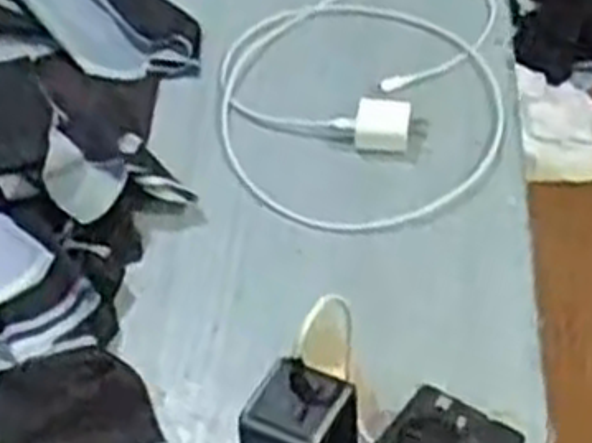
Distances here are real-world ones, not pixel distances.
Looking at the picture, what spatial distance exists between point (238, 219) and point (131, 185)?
0.086 meters

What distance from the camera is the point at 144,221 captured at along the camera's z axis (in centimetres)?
93.1

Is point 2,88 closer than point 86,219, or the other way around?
point 86,219

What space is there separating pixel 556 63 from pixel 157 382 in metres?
1.546

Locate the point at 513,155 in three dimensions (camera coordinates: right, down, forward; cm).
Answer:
(17.9, -5.4, 98.3)

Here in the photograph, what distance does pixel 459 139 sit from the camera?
3.254 ft

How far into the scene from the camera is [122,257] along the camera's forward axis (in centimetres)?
90.0

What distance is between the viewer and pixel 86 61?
1.080 meters

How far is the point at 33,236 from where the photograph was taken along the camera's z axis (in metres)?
0.882

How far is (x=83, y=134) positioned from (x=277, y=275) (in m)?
0.182

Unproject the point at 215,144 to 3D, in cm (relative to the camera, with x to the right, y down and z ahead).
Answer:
(-6.6, -6.4, 100.4)

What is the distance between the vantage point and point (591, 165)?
1.999 m

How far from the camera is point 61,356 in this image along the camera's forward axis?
0.824 meters

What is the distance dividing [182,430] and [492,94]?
413 mm

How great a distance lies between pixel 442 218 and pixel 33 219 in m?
0.307

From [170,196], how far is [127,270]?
0.074 m

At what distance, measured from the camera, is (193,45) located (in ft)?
3.535

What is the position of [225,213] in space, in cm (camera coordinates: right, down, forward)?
(-5.5, -0.6, 94.5)

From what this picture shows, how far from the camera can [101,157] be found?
92.0 cm
